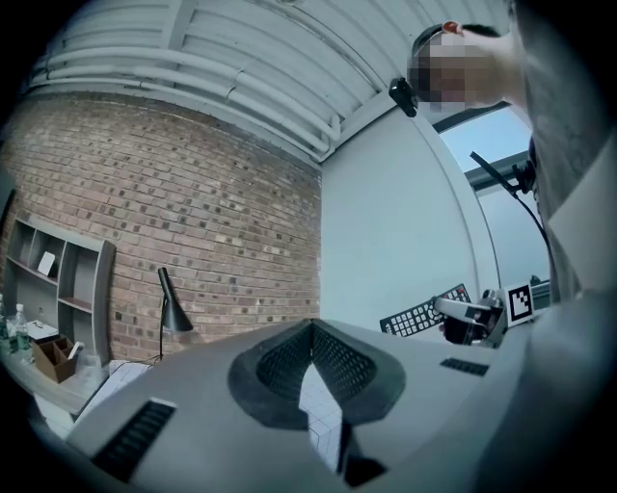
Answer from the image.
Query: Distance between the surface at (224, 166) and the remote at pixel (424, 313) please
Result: Roughly 52 in.
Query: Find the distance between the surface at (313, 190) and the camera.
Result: About 57 in.
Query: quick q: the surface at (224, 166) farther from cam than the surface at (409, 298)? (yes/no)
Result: Yes
